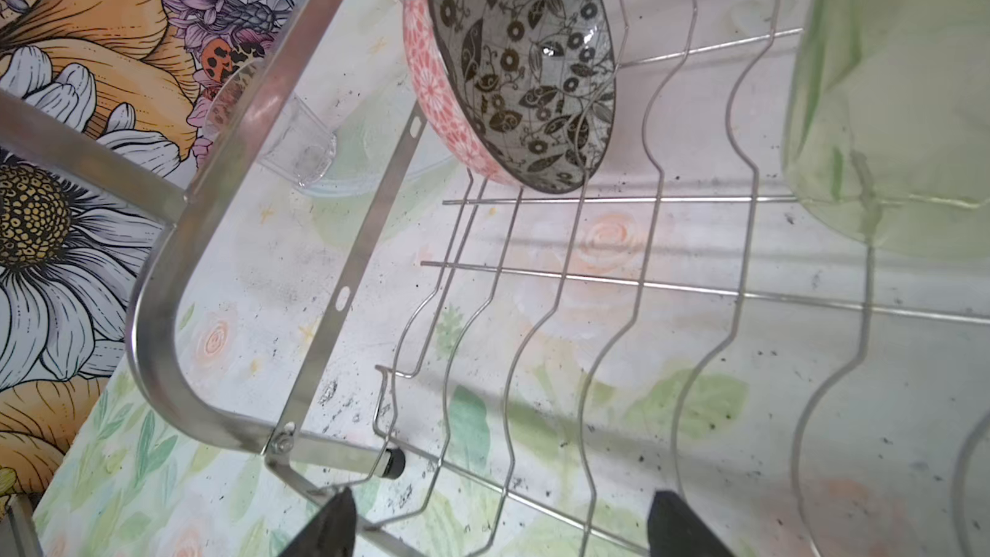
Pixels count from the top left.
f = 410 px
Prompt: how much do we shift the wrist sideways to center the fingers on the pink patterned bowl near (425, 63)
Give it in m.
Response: About 0.025 meters left.

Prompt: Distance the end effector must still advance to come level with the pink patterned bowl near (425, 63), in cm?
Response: Around 9.9 centimeters to go.

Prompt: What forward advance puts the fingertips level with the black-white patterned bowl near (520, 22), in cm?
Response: I'd say 18.5 centimeters.

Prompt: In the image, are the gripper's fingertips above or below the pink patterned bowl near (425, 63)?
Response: In the image, the gripper's fingertips are below the pink patterned bowl near (425, 63).

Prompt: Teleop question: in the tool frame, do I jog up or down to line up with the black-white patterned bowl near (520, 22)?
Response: Move up.

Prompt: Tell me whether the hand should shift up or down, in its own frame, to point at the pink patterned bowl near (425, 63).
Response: Move up.

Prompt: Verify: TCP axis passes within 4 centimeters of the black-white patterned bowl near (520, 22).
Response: no

